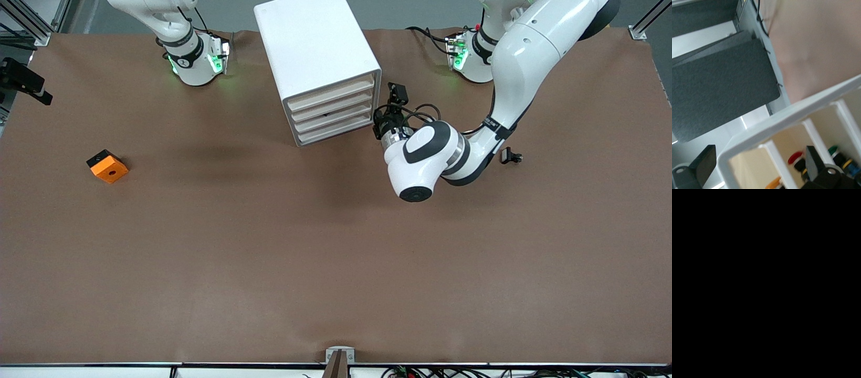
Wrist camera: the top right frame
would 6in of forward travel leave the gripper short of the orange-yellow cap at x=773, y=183 no
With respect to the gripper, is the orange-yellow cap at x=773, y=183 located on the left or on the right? Easy: right.
